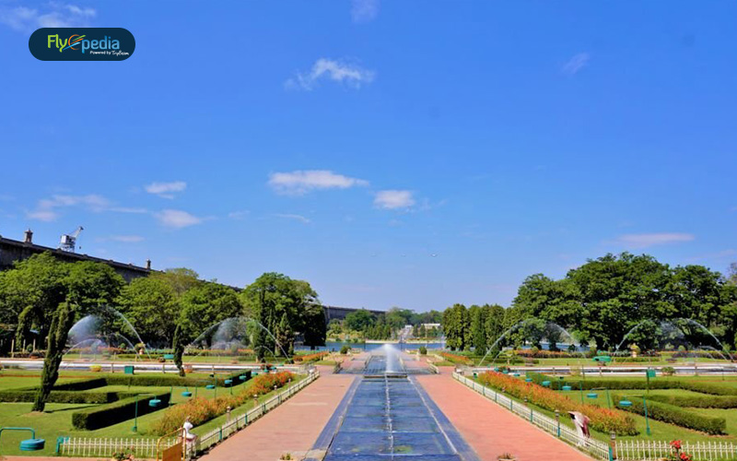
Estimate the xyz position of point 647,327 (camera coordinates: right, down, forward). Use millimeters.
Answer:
(38844, 13547, 77188)

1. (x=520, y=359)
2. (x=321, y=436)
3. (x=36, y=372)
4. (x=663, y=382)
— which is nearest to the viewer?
(x=321, y=436)

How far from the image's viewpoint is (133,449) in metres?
20.2

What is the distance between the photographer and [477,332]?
238ft

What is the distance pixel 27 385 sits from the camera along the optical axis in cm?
4291

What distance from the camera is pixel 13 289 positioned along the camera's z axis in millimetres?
74938

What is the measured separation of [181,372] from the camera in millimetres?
46812

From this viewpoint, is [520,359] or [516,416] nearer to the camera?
[516,416]

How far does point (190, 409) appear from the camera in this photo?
25922 mm

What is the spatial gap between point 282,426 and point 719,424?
19.8 m

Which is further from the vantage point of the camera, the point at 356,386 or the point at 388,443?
the point at 356,386

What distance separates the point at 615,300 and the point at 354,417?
199 feet

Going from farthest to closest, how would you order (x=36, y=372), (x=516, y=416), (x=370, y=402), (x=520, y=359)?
(x=520, y=359) > (x=36, y=372) > (x=370, y=402) > (x=516, y=416)

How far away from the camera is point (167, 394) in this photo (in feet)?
107

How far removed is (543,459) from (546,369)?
3904 cm

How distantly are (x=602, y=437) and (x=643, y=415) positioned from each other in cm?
773

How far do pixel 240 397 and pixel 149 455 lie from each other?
42.8 feet

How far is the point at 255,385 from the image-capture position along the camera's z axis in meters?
37.2

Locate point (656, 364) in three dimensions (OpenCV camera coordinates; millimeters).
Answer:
(32655, 15204, 62812)

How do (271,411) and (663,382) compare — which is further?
(663,382)

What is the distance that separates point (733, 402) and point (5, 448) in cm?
3760

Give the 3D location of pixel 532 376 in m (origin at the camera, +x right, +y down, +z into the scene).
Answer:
(12.87, 11.43, 43.34)

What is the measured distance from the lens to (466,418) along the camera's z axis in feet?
95.1
